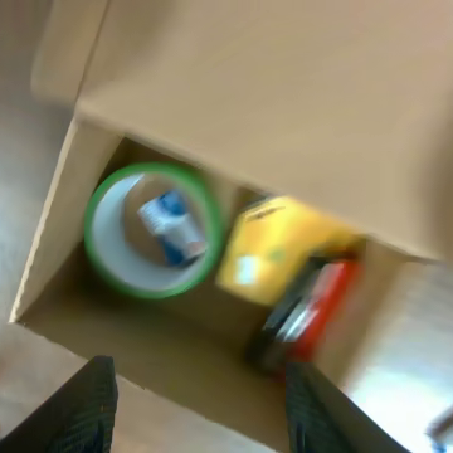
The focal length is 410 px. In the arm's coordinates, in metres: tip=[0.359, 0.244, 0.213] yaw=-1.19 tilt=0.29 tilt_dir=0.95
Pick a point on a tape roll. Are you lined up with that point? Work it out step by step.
Tape roll: pixel (147, 281)
Where the gripper would land: (248, 224)
Error right in the image ≈ -0.068 m
Error up in the image ≈ -0.040 m
Image right, in the arm's axes = (cos(yaw), sin(yaw)) = (cos(-1.19), sin(-1.19)) = (0.372, -0.928)
Image up, in the arm's axes = (-sin(yaw), cos(yaw)) = (0.928, 0.372)
Move = error right × image right + error up × image up = -0.068 × (0.372, -0.928) + (-0.040) × (0.928, 0.372) = (-0.062, 0.048) m
Goal = tip + move = (0.359, 0.244) + (-0.062, 0.048) = (0.297, 0.292) m
Length of the move = √((-0.062)² + 0.048²) = 0.078 m
Lined up (within 0.02 m)? 0.078 ≥ 0.02, so no
